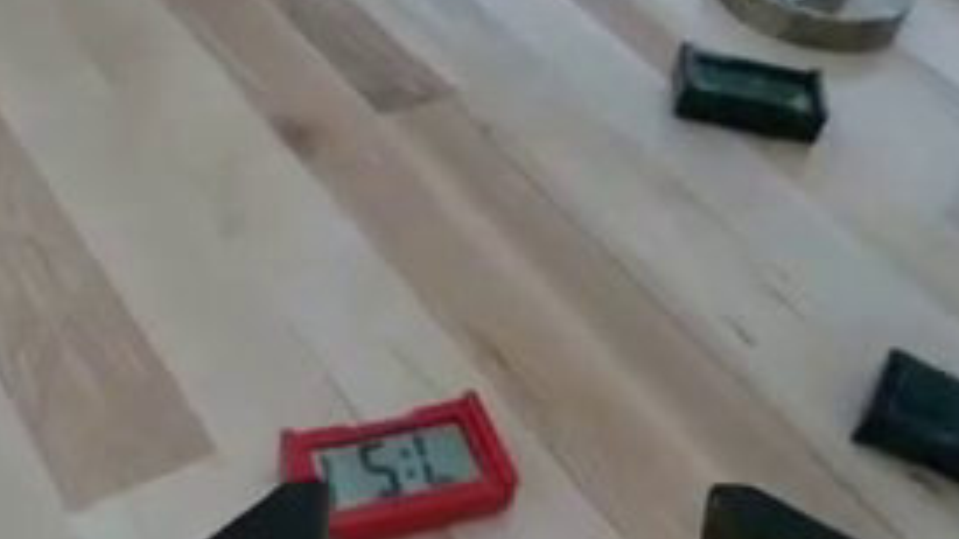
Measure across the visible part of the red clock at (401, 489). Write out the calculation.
Actual size ≈ 3.4 cm
Endpoints: (387, 421), (411, 534)
Apparent size = √((411 − 387)² + (534 − 421)²) = 116 px
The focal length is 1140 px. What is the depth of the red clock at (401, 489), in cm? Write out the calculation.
Depth = focal length × actual size / apparent size = 1140 × 3.4 / 116 = 33.4 cm
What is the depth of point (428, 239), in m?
0.405
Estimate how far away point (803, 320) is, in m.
0.403
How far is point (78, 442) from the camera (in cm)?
32.6
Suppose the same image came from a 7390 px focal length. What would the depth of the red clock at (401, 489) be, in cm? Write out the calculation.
Depth = focal length × actual size / apparent size = 7390 × 3.4 / 116 = 216.6 cm
